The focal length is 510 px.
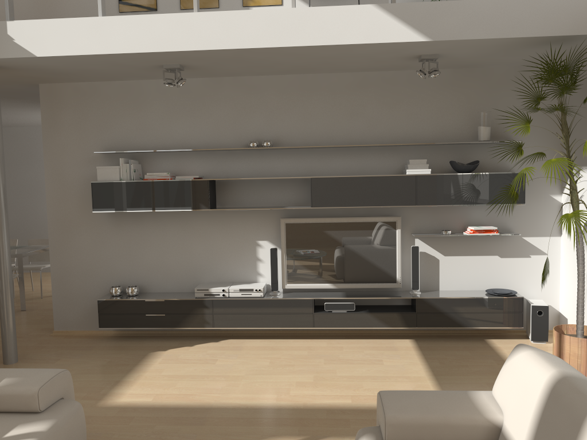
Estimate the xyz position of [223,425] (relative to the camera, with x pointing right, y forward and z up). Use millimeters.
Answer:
(-469, 3422, -1383)

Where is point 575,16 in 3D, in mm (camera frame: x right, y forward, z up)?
(2164, 3905, 1561)

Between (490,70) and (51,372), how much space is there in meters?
4.60

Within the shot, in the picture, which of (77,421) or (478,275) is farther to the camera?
(478,275)

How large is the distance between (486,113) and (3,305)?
4858mm

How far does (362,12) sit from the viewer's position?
401 centimetres

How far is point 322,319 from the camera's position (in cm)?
505

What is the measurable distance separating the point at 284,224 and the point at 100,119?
224 centimetres

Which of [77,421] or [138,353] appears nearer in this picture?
[77,421]

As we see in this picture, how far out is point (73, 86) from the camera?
533 cm

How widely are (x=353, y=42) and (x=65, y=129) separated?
3.22m

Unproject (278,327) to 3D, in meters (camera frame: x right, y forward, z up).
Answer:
(-0.15, 5.09, -1.08)

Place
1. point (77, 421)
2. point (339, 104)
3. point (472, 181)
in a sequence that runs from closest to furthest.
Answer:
1. point (77, 421)
2. point (472, 181)
3. point (339, 104)

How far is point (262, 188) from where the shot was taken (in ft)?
17.3

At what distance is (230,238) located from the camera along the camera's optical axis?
5.35 meters

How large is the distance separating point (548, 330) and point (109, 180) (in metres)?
4.71

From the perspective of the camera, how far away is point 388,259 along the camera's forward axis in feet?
17.0

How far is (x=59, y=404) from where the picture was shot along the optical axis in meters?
2.83

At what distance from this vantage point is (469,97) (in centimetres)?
507

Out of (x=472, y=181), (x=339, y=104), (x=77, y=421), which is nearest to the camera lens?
(x=77, y=421)

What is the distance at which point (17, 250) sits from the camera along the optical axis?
6.93m

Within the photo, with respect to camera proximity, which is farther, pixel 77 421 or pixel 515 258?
pixel 515 258

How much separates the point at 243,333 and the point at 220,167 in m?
1.78
